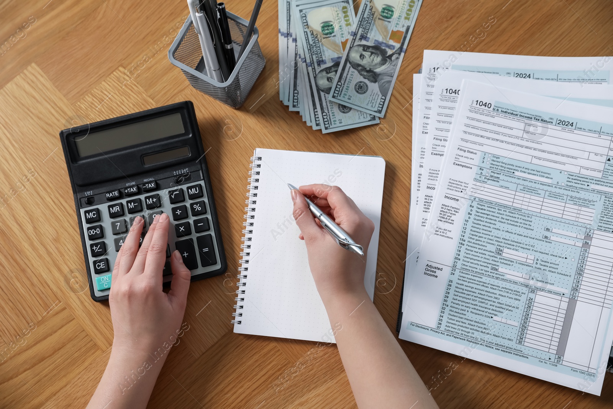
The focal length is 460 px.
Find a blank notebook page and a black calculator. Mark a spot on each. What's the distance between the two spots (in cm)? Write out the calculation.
Blank notebook page: pixel (282, 245), depth ~ 51.7 cm
Black calculator: pixel (142, 189), depth ~ 51.4 cm
Offset in the image plane ~ 16.9 cm
Depth offset = 51.7 - 51.4 = 0.3 cm
Distance = sqrt(offset in the image plane**2 + depth offset**2) = sqrt(16.9**2 + 0.3**2) = 16.9 cm
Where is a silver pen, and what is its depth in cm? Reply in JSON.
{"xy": [332, 227], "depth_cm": 46.1}
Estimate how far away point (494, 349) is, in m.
0.49
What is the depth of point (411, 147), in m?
0.53
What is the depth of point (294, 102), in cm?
53.7
